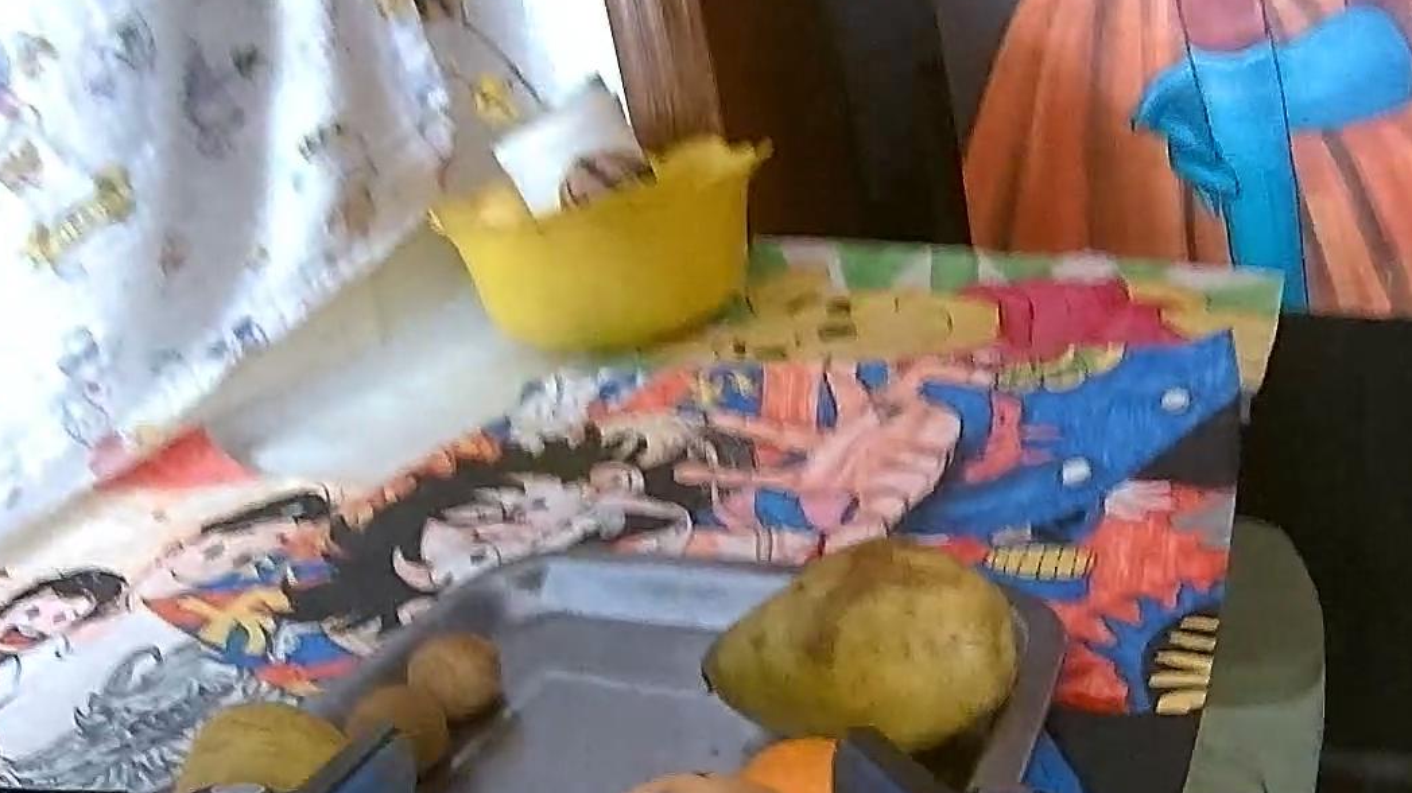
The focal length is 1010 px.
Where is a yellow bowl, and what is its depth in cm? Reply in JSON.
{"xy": [621, 271], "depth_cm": 55.1}
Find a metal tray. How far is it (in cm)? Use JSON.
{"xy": [598, 636], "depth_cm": 31.7}
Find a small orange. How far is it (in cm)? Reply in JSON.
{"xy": [794, 757], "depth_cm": 19.9}
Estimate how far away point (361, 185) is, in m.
0.577
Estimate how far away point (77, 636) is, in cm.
39.5
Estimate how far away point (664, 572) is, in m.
0.321
